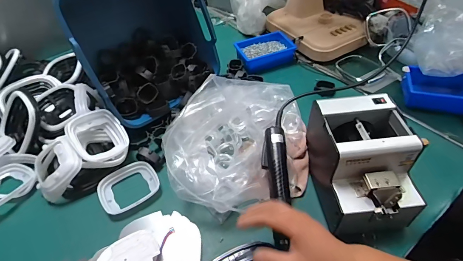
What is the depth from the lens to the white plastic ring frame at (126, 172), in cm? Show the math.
Edges: (100, 202), (156, 173)
Physical size parallel to the image plane ≈ 11.8 cm
Size in pixels = √((156 − 100)² + (202 − 173)²) = 63 px
Focal length ≈ 290 px
Depth = focal length × physical size / size in pixels = 290 × 11.8 / 63 = 54.3 cm
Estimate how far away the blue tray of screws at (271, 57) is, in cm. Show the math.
Edges: (237, 57), (293, 41)
Physical size parallel to the image plane ≈ 16.1 cm
Size in pixels = √((293 − 237)² + (57 − 41)²) = 58 px
Depth = focal length × physical size / size in pixels = 290 × 16.1 / 58 = 80.5 cm
